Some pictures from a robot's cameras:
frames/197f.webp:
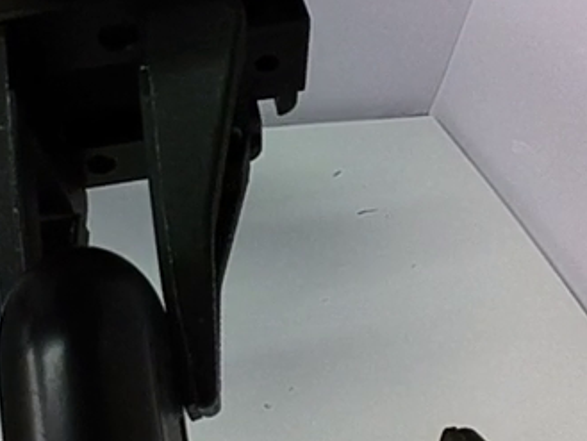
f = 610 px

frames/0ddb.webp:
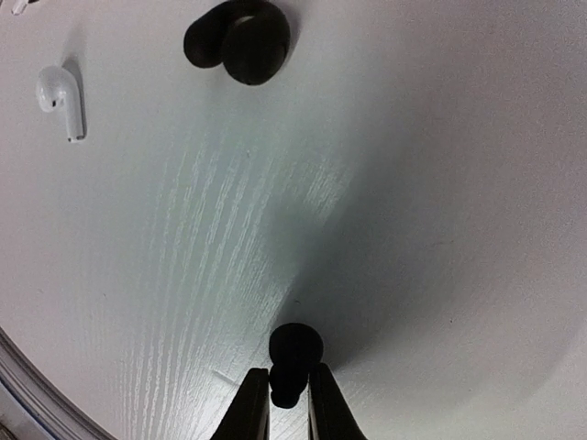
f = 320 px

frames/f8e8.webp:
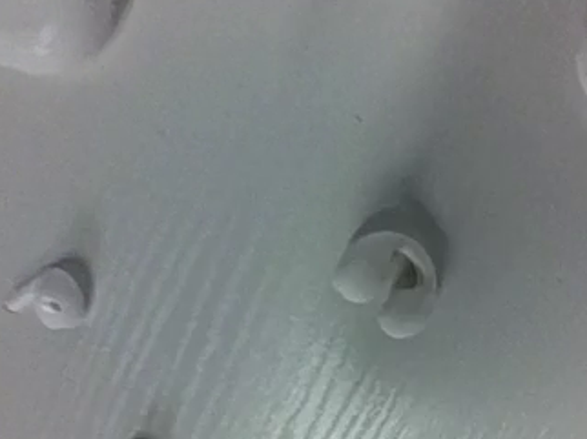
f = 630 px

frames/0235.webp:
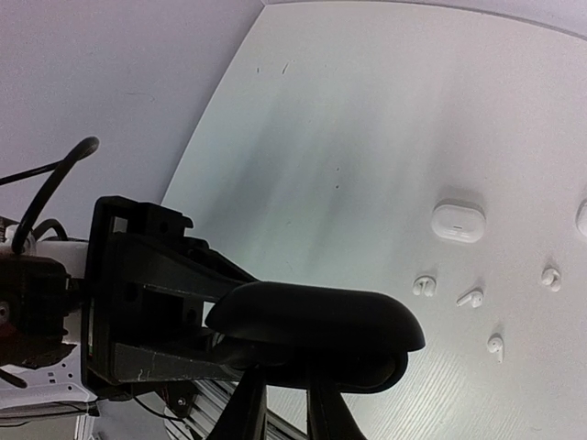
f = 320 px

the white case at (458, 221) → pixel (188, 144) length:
0.511 meters
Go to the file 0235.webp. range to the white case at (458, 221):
0.327 meters
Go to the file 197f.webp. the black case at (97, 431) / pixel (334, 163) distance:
0.640 meters
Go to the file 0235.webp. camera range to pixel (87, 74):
0.407 meters
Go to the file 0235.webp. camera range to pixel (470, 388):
0.289 meters
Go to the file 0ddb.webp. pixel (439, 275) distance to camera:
0.077 meters
